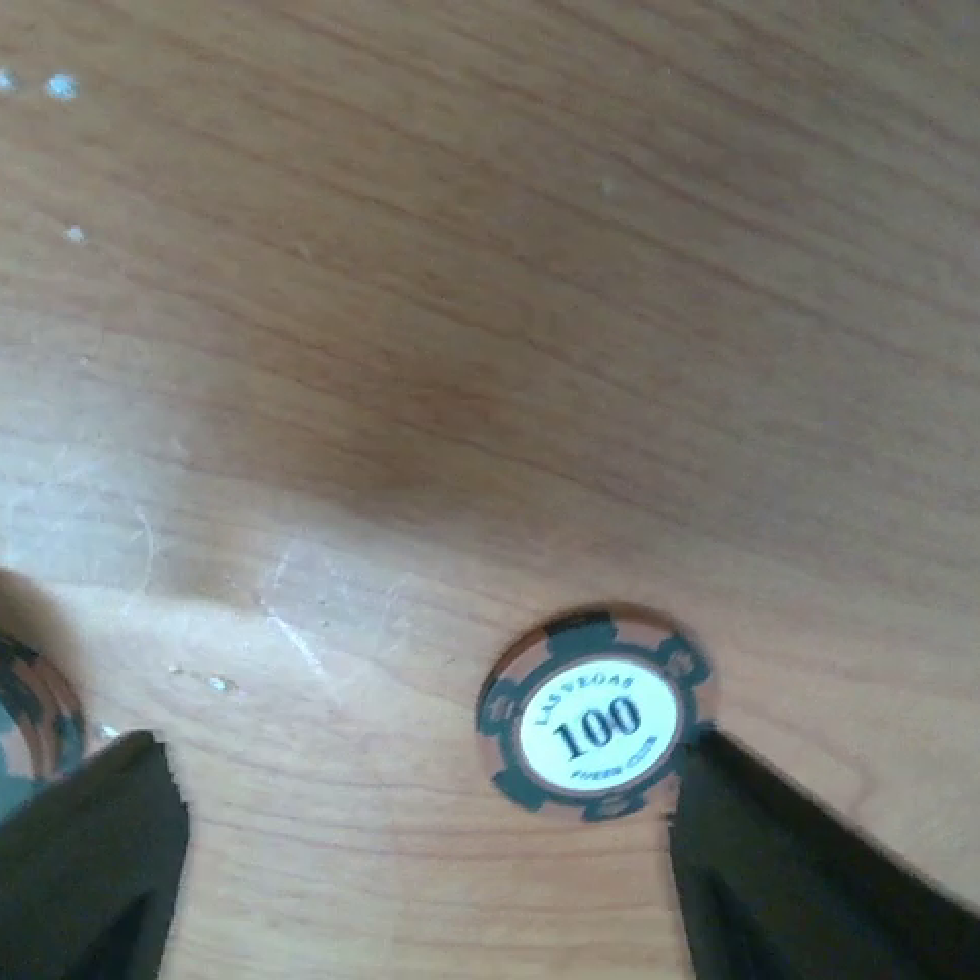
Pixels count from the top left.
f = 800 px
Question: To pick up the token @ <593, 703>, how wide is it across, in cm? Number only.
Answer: 3.9

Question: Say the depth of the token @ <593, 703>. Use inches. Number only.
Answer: 5.1

